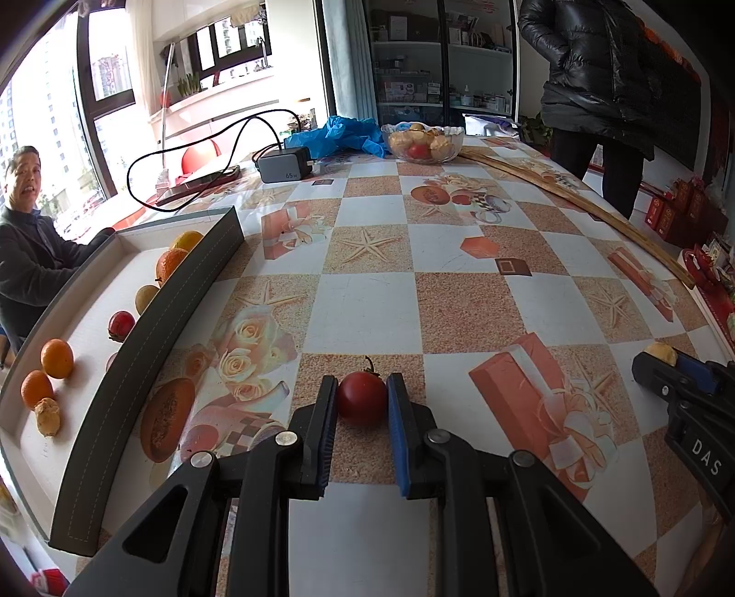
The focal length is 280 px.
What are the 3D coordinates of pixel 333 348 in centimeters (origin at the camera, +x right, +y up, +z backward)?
(-1.4, -1.8, -14.6)

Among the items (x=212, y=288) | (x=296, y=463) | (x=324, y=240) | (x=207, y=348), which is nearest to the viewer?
(x=296, y=463)

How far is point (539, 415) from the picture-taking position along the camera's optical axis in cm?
10.7

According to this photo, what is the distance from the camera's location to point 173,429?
11.5 cm

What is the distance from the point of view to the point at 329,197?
28.2cm

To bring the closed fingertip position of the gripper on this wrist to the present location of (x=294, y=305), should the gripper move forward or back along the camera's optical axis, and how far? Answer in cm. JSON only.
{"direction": "forward", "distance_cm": 4.0}

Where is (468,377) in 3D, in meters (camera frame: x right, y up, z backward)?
(0.052, -0.031, -0.126)

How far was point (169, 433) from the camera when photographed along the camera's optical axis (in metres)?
0.113

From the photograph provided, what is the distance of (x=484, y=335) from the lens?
0.143 m

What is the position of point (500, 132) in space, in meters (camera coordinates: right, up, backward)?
(0.790, 1.016, -1.207)

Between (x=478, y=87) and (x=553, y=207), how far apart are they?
1.711m

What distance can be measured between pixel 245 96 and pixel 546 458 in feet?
6.329

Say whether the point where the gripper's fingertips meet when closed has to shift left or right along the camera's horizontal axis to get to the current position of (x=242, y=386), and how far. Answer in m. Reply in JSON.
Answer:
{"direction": "left", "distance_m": 0.060}

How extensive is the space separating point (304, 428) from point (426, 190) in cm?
27.2

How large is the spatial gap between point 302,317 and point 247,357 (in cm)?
3.9

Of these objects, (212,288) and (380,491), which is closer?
(380,491)

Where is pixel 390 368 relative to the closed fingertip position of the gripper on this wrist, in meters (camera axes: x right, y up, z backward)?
(0.015, 0.008, -0.004)

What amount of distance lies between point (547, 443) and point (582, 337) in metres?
0.075

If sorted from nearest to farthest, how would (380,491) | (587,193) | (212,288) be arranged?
(380,491), (212,288), (587,193)

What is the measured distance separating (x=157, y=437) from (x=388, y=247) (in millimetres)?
196

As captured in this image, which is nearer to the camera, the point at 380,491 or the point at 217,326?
the point at 380,491

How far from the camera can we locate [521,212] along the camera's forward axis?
239 mm

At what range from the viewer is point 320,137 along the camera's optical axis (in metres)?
0.374

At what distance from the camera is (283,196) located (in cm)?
29.7

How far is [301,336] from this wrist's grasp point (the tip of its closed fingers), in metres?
0.045

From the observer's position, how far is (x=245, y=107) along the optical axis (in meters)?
1.269

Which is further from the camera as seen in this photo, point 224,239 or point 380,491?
point 224,239
